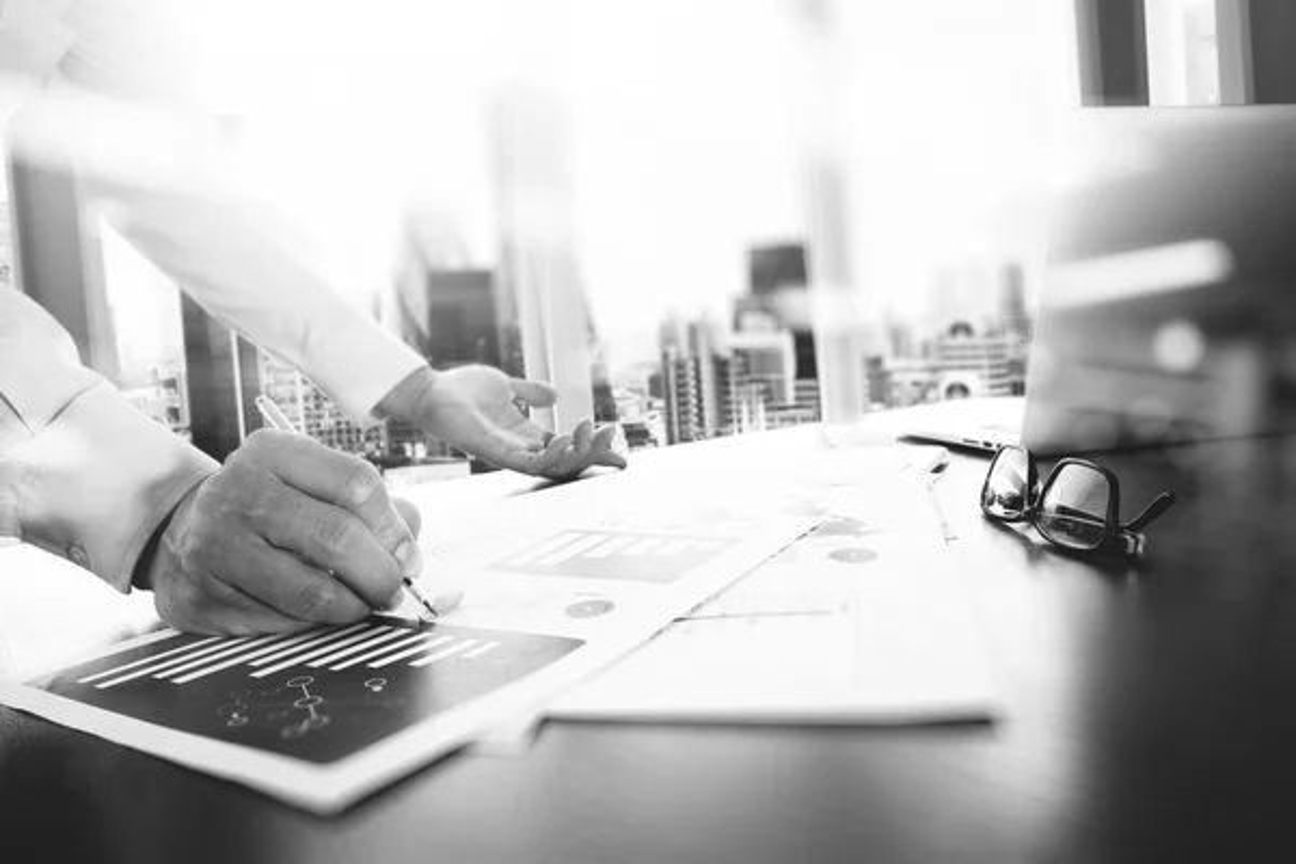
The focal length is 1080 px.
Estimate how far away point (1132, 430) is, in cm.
98.0
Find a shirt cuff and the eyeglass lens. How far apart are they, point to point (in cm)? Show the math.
Shirt cuff: pixel (102, 482), depth ≈ 63.9 cm
Eyeglass lens: pixel (1074, 506), depth ≈ 67.0 cm
Offset across the image ≈ 58.9 cm
Depth offset = 67.0 - 63.9 = 3.1 cm
Total distance = √(offset across the image² + depth offset²) = √(58.9² + 3.1²) = 59.0 cm
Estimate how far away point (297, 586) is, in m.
0.55
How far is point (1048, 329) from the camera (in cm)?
87.8
